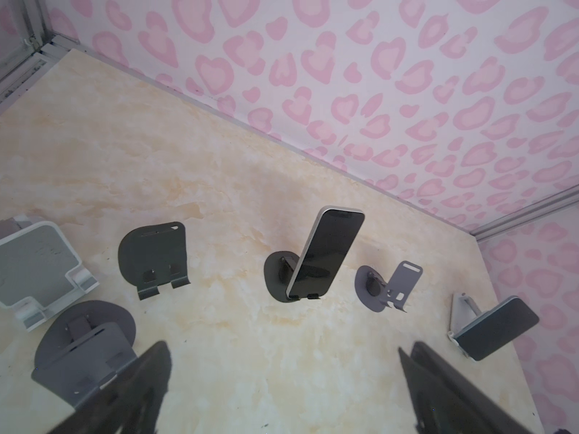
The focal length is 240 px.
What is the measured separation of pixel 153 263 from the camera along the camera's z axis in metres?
0.289

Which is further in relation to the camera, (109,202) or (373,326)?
(373,326)

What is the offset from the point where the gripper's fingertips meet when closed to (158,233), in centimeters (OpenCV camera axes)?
(-14.7, -3.4, 18.1)

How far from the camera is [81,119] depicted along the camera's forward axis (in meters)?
0.371

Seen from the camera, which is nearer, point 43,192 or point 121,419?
point 121,419

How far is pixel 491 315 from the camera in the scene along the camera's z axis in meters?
0.495

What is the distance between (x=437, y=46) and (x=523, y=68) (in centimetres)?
16.4

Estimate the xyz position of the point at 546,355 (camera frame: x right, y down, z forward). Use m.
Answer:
(0.653, 0.328, 0.620)

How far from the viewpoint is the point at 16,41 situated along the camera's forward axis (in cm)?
40.5

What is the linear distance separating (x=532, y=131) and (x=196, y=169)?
0.700m

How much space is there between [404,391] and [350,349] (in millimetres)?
124

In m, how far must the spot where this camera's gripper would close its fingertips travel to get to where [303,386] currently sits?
0.314

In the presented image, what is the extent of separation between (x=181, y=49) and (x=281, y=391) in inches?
21.93

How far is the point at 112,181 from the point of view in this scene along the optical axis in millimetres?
352

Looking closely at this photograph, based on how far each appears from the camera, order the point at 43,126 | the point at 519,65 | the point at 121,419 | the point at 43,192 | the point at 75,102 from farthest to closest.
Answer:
the point at 519,65 → the point at 75,102 → the point at 43,126 → the point at 43,192 → the point at 121,419

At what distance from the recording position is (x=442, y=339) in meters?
0.523

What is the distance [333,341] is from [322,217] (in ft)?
0.741

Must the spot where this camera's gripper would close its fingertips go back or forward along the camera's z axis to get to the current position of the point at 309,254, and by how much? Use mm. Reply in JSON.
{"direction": "forward", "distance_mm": 225}

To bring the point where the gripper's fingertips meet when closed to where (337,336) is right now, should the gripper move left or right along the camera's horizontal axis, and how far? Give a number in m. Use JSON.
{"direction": "right", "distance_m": 0.082}

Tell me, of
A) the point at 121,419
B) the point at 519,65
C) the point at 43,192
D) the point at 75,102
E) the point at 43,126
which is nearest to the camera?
the point at 121,419

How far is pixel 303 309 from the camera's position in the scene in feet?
1.326

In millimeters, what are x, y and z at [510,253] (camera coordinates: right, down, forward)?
(674, 103, 745)

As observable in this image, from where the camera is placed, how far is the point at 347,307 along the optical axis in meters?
0.447

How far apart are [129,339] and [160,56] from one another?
1.493 feet

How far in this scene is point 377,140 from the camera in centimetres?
57.1

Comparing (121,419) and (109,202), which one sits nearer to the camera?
(121,419)

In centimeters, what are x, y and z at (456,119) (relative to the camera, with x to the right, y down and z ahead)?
(35.4, -19.3, 51.7)
